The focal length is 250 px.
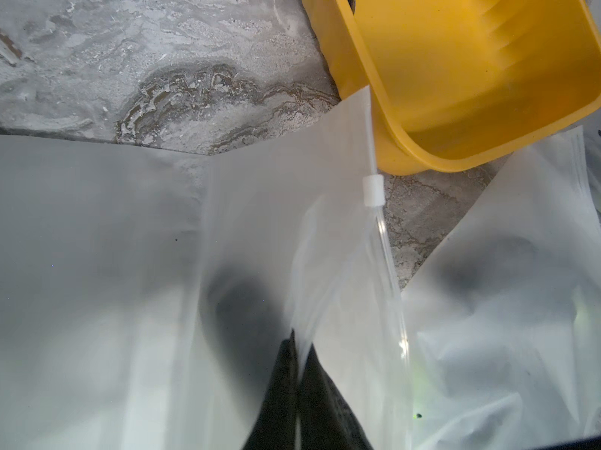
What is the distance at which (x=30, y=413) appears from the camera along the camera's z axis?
162 mm

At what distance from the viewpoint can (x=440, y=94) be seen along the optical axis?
262mm

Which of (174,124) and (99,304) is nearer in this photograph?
(99,304)

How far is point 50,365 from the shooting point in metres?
0.166

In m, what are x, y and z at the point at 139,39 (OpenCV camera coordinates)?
(-0.131, -0.142, 0.198)

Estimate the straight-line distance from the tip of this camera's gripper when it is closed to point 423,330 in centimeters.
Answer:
12.7

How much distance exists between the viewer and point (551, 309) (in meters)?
0.230

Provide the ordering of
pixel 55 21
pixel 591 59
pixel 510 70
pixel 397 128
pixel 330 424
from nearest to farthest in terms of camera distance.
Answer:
1. pixel 330 424
2. pixel 397 128
3. pixel 55 21
4. pixel 591 59
5. pixel 510 70

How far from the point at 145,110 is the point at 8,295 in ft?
0.483

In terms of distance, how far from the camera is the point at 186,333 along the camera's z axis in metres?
0.186

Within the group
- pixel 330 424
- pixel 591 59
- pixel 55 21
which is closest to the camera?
pixel 330 424

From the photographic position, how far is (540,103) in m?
0.256

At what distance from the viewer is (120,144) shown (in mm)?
188

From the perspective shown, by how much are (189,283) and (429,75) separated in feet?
0.981

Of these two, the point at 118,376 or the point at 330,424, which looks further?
the point at 118,376

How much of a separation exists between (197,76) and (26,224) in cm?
15.7

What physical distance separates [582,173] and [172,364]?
0.473m

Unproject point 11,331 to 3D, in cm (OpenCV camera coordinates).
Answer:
(-18.4, 6.4, 16.3)

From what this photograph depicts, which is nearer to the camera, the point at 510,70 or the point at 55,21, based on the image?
the point at 55,21

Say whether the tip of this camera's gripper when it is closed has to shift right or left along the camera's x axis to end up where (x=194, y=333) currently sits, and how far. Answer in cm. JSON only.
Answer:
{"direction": "left", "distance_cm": 7.7}

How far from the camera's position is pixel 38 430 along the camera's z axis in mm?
162

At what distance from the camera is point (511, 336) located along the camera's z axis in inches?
8.16

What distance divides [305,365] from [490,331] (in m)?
0.192

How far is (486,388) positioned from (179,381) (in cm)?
21.9

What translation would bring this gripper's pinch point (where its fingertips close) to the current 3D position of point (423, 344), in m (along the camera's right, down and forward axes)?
(0.087, 0.032, 0.083)

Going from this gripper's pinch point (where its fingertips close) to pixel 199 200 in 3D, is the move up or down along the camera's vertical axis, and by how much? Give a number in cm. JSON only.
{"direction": "up", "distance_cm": 6.5}

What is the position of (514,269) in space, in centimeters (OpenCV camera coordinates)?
(18.6, 3.6, 22.2)
